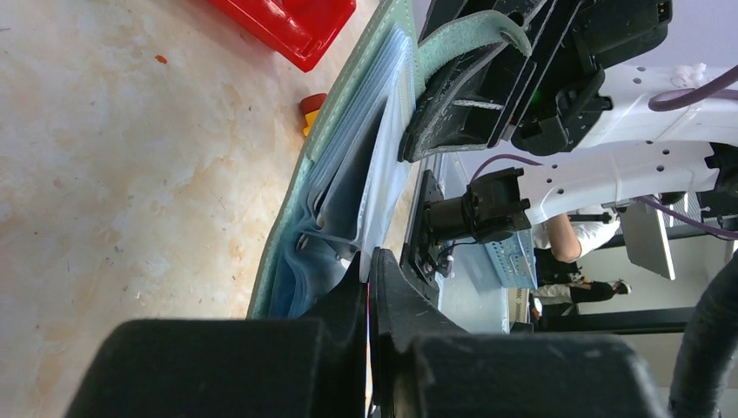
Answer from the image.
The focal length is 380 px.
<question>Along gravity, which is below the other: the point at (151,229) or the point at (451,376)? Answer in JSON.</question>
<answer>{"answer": "point at (151,229)"}</answer>
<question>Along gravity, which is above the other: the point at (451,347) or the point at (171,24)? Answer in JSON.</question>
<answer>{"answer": "point at (451,347)"}</answer>
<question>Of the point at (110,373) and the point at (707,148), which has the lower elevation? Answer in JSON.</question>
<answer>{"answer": "point at (110,373)"}</answer>
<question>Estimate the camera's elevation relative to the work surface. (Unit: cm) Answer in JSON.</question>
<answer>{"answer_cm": 19.7}</answer>
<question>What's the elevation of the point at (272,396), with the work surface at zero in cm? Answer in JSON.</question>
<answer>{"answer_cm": 17.2}</answer>
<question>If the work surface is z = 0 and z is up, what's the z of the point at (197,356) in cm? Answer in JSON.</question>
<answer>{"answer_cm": 16.6}</answer>
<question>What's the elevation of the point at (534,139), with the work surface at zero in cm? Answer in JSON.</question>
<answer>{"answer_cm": 18.5}</answer>
